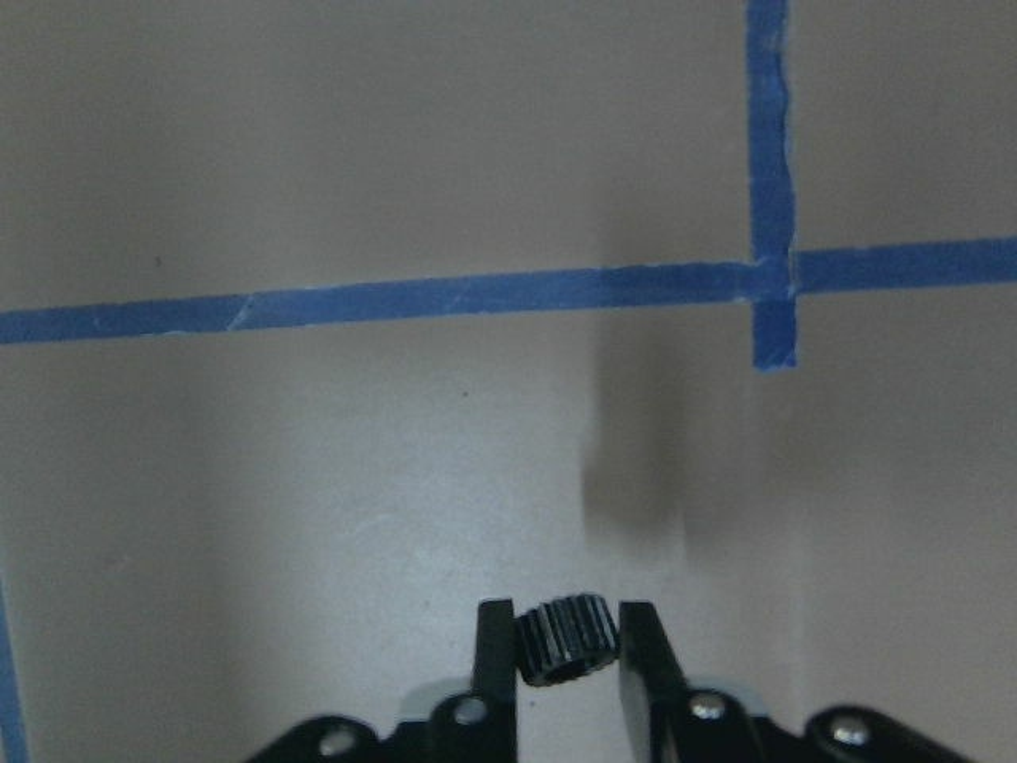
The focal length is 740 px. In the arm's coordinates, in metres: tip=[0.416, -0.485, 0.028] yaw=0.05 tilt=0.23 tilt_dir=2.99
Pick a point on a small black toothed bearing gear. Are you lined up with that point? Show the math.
Small black toothed bearing gear: at (566, 636)
Spot straight below the gripper: (566, 647)
Offset right in the picture ≈ 0.005 m
Offset up in the picture ≈ 0.012 m
Picture right, in the arm's axes = (cos(yaw), sin(yaw)) = (cos(0.05), sin(0.05)) = (0.999, 0.050)
Picture up, in the arm's axes = (-sin(yaw), cos(yaw)) = (-0.050, 0.999)
Move = offset right × picture right + offset up × picture up = 0.005 × (0.999, 0.050) + 0.012 × (-0.050, 0.999) = (0.004, 0.012) m
Target = tip + move = (0.416, -0.485) + (0.004, 0.012) = (0.420, -0.473) m
Distance to move = √(0.004² + 0.012²) = 0.013 m
Lined up (within 0.02 m)? 0.013 < 0.02, so yes
